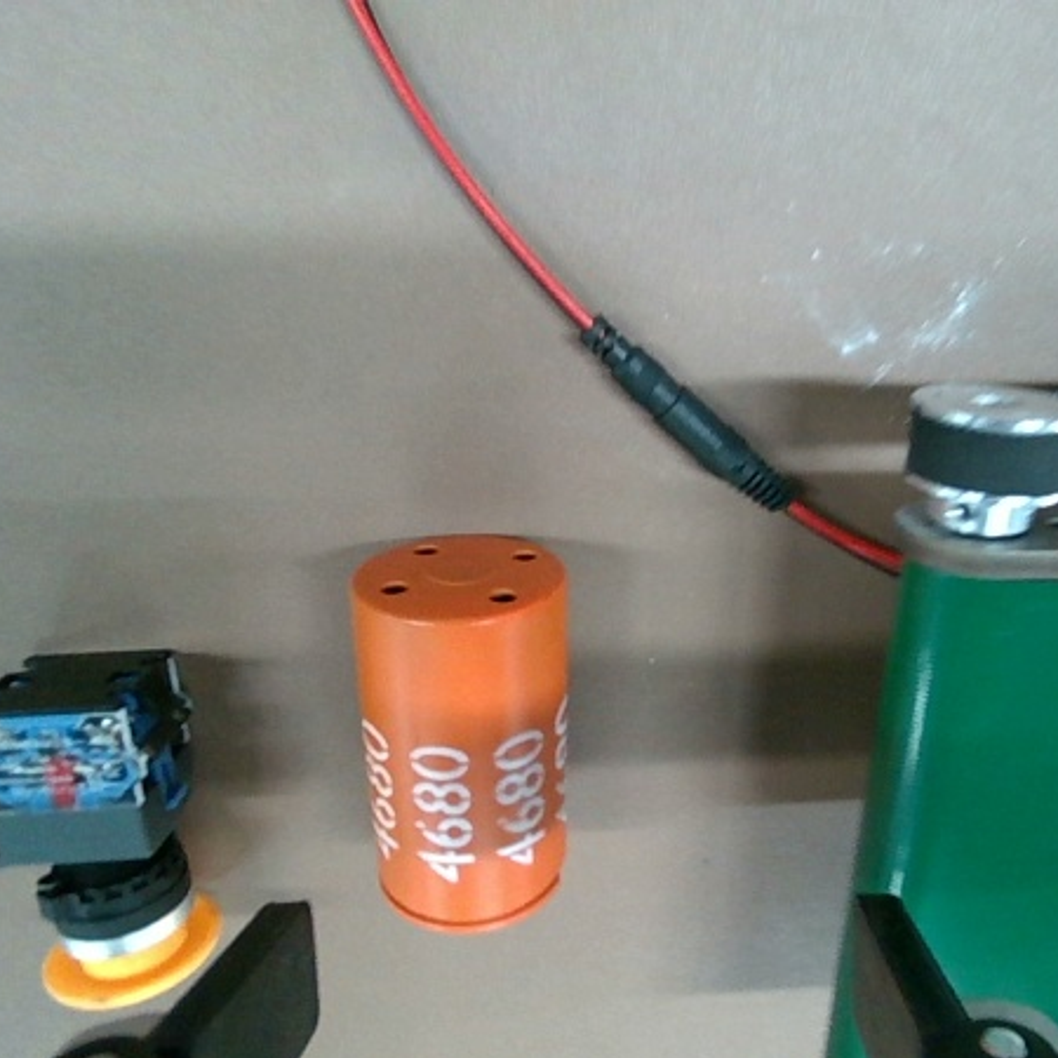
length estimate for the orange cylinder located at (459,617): 8.9 cm
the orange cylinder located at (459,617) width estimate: 4.3 cm
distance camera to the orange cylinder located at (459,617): 17.7 cm
